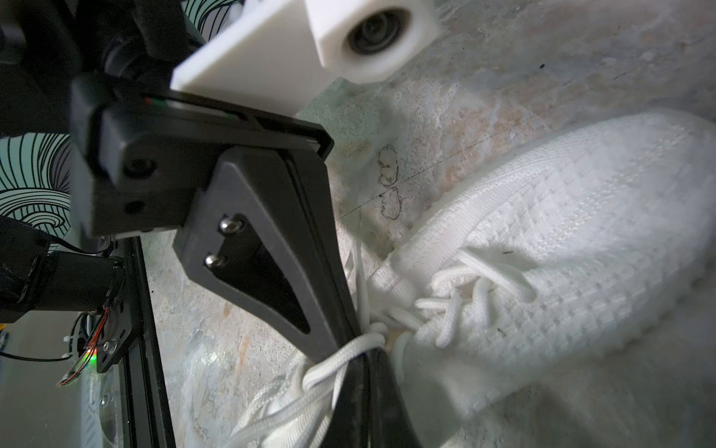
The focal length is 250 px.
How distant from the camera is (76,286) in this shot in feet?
0.951

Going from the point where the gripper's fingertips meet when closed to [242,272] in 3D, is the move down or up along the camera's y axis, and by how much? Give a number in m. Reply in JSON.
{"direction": "up", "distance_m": 0.030}

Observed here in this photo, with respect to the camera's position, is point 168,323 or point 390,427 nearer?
point 390,427

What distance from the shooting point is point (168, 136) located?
0.245ft

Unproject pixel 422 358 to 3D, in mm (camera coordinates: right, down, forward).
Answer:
(22, 48, 95)

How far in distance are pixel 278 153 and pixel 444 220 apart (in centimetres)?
8.5

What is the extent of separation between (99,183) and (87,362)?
366 mm

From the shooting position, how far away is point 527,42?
16.8 cm

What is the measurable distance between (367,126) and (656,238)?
181 millimetres

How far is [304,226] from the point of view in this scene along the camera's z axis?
9.5 cm

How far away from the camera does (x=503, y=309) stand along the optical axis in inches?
3.68

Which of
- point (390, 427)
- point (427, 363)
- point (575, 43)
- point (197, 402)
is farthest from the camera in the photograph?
point (197, 402)

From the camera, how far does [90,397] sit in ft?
0.925

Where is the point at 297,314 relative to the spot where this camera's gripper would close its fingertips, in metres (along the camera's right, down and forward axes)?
(-0.027, -0.015, 0.006)

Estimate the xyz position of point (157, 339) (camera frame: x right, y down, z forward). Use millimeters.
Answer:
(-221, 118, 268)

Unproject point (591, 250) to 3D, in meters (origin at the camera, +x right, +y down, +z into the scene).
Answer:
(0.086, 0.010, 0.095)

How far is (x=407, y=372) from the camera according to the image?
0.093 m

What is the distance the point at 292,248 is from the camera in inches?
3.47

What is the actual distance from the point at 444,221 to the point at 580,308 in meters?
0.061

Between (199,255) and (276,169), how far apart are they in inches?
1.96

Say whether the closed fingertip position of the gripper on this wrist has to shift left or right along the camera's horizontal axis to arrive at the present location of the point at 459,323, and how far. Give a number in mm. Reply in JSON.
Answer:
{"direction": "right", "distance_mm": 35}

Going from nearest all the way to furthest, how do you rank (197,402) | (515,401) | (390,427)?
1. (390,427)
2. (515,401)
3. (197,402)

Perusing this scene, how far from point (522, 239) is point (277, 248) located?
3.96 inches

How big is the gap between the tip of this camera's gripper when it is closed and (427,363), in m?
0.023

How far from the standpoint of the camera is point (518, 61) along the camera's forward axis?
0.167 meters

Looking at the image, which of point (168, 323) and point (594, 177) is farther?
point (168, 323)

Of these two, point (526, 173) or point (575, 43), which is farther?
point (575, 43)
